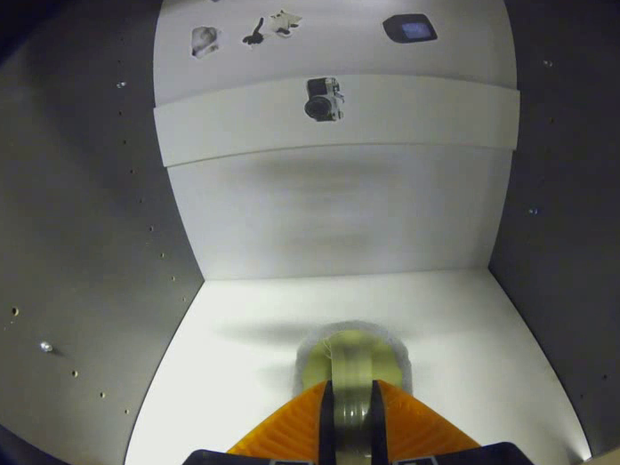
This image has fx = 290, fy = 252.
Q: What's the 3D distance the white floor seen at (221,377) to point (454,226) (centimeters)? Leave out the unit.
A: 27.1
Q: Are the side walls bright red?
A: No, the side walls are dark grey.
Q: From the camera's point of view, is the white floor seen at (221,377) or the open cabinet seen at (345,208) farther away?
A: open cabinet
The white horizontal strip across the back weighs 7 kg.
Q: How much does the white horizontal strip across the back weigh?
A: The white horizontal strip weighs 7 kg.
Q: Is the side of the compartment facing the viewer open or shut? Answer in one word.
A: Open
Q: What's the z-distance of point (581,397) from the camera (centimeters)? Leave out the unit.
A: 10.2
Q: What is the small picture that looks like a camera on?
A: It is on the white horizontal strip across the back.
